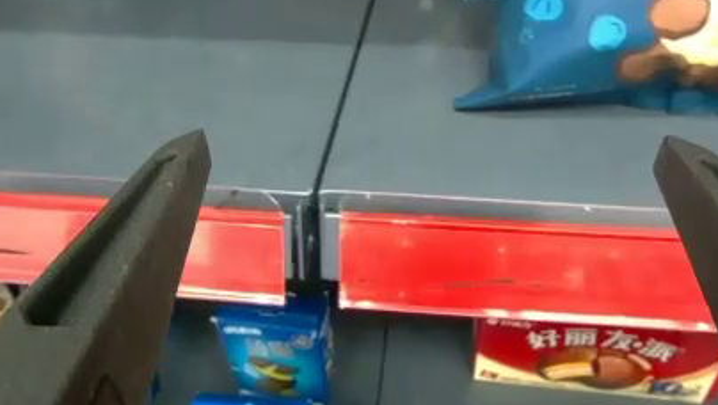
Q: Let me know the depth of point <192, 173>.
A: ~11.4 cm
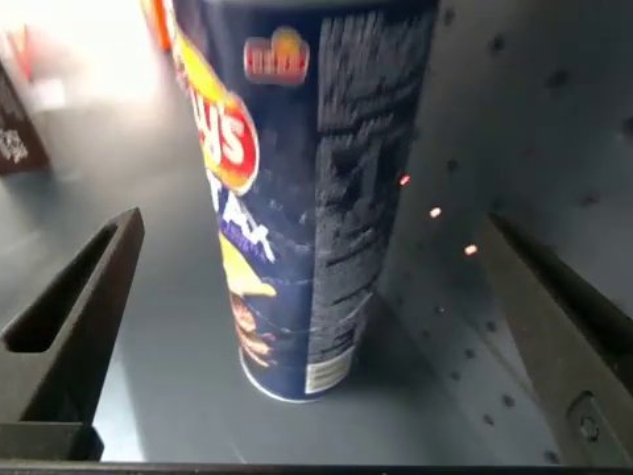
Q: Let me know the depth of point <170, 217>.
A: ~32.5 cm
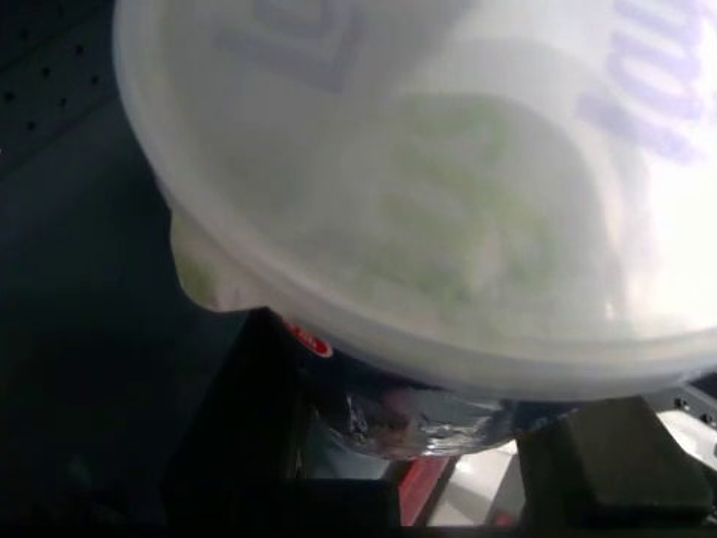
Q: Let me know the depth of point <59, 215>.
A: ~28.4 cm
